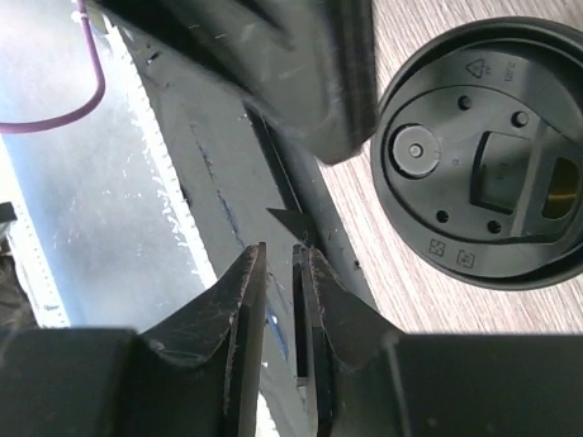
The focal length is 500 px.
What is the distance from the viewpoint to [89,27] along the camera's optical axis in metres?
0.458

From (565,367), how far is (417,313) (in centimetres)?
28.1

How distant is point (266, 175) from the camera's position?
358mm

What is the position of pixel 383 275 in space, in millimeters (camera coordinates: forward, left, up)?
(315, -58, -36)

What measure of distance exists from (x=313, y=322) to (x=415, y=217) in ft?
0.309

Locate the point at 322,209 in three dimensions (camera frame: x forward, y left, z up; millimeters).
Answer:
(350, -22, 7)

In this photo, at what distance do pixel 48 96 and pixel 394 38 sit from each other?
1.459 feet

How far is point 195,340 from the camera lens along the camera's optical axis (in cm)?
7.7

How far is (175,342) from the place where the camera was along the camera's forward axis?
0.075 m

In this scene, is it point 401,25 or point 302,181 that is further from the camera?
point 302,181

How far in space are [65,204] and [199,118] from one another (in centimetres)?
29.5

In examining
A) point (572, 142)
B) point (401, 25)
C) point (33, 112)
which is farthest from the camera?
point (33, 112)

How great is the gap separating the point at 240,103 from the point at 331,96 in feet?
0.831

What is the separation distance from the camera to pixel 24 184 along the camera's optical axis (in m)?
0.669

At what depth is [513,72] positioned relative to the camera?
0.453ft

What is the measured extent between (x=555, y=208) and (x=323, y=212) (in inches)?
8.45

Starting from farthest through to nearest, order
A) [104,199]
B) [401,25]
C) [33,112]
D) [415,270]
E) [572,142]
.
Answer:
[33,112]
[104,199]
[415,270]
[401,25]
[572,142]

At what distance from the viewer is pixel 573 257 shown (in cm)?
14.7

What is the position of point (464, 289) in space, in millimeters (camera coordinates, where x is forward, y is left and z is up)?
(280, -97, -40)

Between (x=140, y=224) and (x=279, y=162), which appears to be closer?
(x=279, y=162)

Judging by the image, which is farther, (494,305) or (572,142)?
(494,305)

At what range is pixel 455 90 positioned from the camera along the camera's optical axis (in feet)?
0.495

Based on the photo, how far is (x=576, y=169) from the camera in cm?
13.4
